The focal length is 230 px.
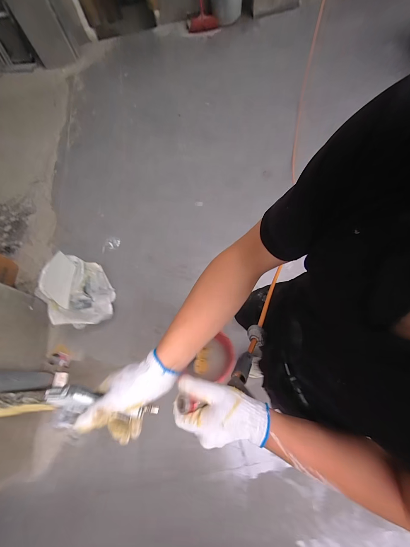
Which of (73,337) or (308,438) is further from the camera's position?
(73,337)

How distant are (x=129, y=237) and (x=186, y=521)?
1.724 meters

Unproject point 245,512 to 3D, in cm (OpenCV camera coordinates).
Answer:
(19.8, 117.0, 112.9)

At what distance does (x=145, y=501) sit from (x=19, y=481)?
64.8 cm

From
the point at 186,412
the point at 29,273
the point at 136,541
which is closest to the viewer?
the point at 186,412

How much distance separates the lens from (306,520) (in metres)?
1.029

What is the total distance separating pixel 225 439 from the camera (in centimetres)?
34.3

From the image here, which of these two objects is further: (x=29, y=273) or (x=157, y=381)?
(x=29, y=273)

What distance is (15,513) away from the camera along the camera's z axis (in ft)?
4.060

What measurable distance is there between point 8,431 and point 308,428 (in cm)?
154.5

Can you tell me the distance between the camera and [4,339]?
122.1 centimetres

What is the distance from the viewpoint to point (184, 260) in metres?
1.669

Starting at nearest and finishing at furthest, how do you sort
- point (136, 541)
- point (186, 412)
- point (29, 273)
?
point (186, 412), point (136, 541), point (29, 273)

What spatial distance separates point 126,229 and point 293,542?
202.4 cm

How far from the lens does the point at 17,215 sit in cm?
189.7

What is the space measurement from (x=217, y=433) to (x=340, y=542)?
1268 millimetres

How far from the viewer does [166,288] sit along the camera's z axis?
157.9cm

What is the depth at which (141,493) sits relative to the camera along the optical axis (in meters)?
1.169

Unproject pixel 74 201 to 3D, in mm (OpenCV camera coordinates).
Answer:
(-968, -532, 1707)

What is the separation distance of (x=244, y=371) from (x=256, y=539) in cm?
123.0

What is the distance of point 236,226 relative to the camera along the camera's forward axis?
1.795 meters

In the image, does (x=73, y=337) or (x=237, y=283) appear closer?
(x=237, y=283)

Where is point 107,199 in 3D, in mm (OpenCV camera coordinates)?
(-756, -576, 1786)
